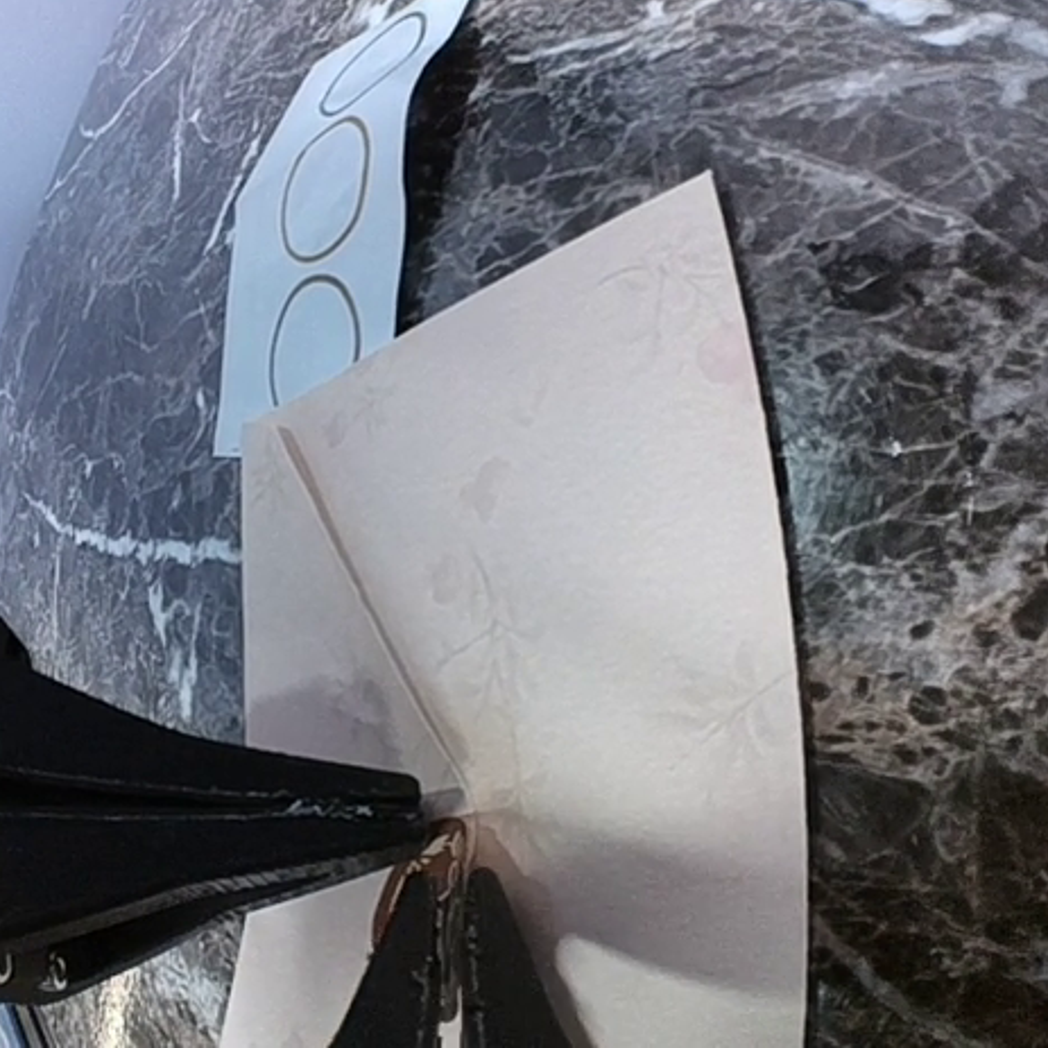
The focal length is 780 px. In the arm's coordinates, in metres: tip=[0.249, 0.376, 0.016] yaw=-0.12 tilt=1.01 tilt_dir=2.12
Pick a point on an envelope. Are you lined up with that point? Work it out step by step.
Envelope: at (517, 596)
Where the gripper would land if lowered vertically: (486, 892)
Offset right in the image ≈ 0.006 m
Offset up in the image ≈ 0.041 m
Image right, in the arm's axes = (cos(yaw), sin(yaw)) = (cos(-0.12), sin(-0.12)) = (0.993, -0.120)
Image up, in the arm's axes = (-sin(yaw), cos(yaw)) = (0.120, 0.993)
Move = offset right * image right + offset up * image up = 0.006 * (0.993, -0.120) + 0.041 * (0.120, 0.993) = (0.011, 0.040) m
Target = tip + move = (0.249, 0.376) + (0.011, 0.040) = (0.260, 0.416) m
Length of the move = sqrt(0.011^2 + 0.040^2) = 0.041 m
Lined up (within 0.02 m)? 0.041 >= 0.02, so no
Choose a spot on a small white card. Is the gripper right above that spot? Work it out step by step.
Small white card: at (320, 204)
Where the gripper would land if lowered vertically: (486, 892)
Offset right in the image ≈ -0.033 m
Offset up in the image ≈ 0.123 m
Image right, in the arm's axes = (cos(yaw), sin(yaw)) = (cos(-0.12), sin(-0.12)) = (0.993, -0.120)
Image up, in the arm's axes = (-sin(yaw), cos(yaw)) = (0.120, 0.993)
Move = offset right * image right + offset up * image up = -0.033 * (0.993, -0.120) + 0.123 * (0.120, 0.993) = (-0.018, 0.126) m
Target = tip + move = (0.249, 0.376) + (-0.018, 0.126) = (0.231, 0.502) m
Length of the move = sqrt((-0.018)^2 + 0.126^2) = 0.127 m
Lined up (within 0.02 m)? 0.127 >= 0.02, so no
